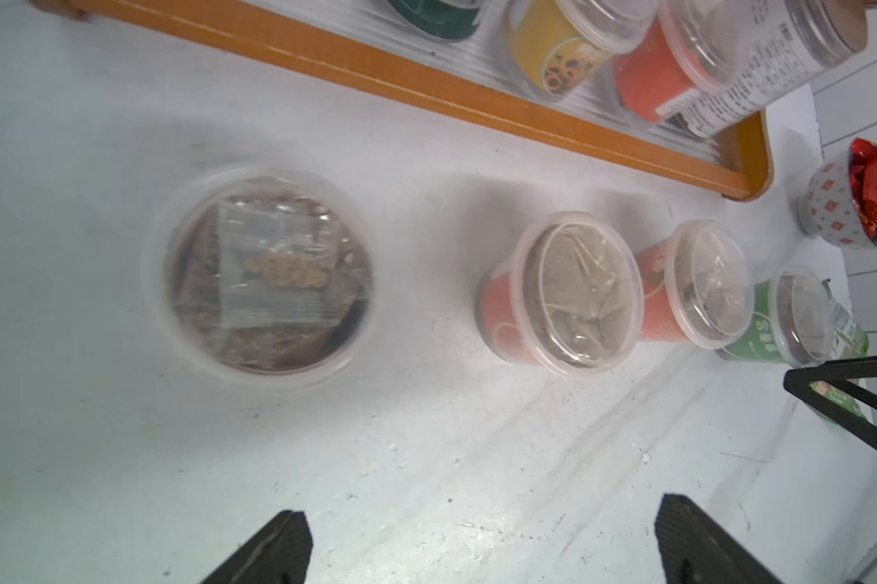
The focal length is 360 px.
How far left/right must the TCP travel to sit in line with the green cup seen at [787, 316], in centimeters? Reply in plain English.
Answer: 24.7 cm to the right, more or less.
how far do I still have to push forward to be even with the green cup seen at [787, 316]
(Unit: centimeters) Reply in plain English.
Answer: 17.7 cm from the fingertips.
